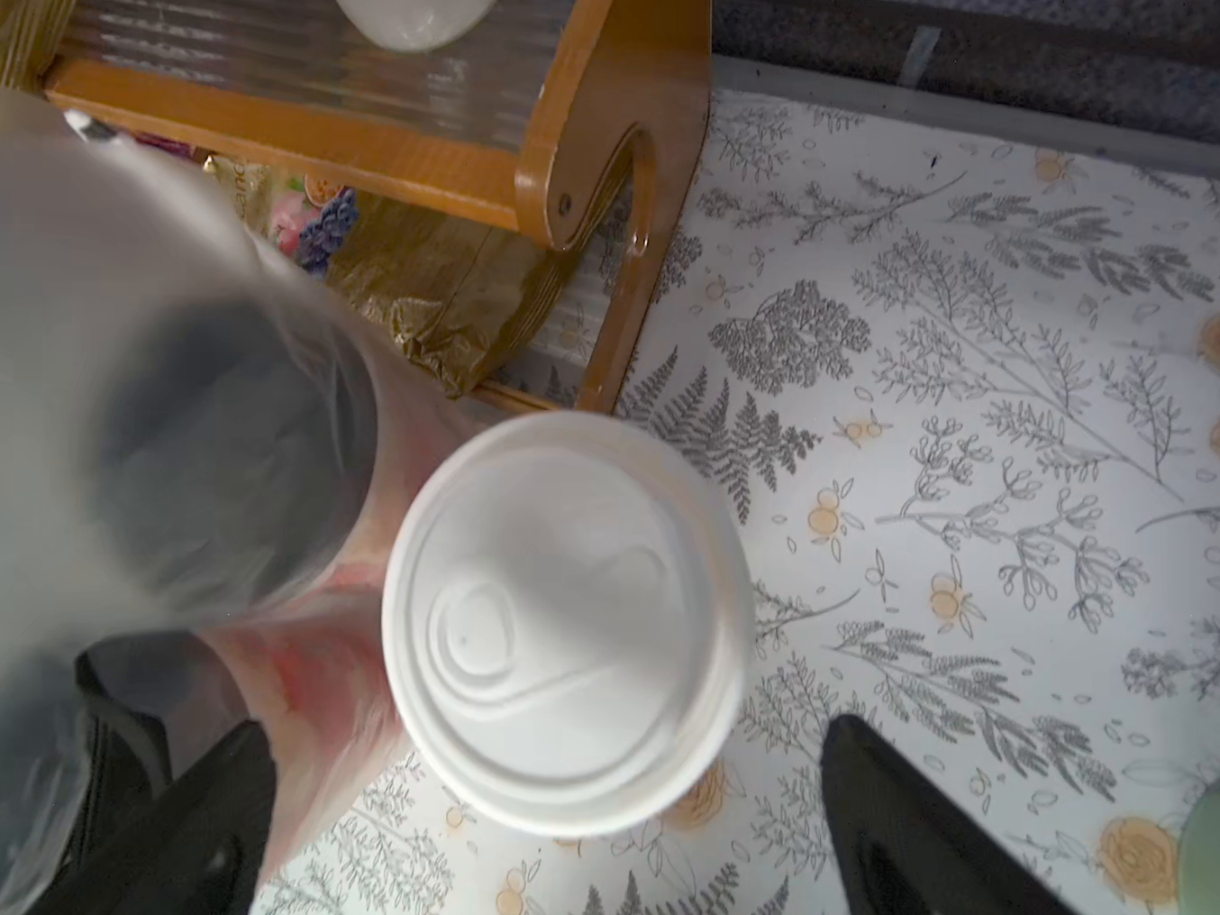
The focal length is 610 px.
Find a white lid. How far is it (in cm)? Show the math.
Location: (566, 621)
Endpoints: (381, 625), (753, 625)
Size in pixels = 753 − 381 = 372 px
Real size ≈ 8.6 cm
Distance = focal length × real size / size in pixels = 610 × 8.6 / 372 = 14.1 cm
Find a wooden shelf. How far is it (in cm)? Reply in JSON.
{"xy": [602, 170], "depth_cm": 20.7}
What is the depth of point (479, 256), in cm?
29.5
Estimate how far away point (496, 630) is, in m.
0.136
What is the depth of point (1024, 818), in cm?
24.6
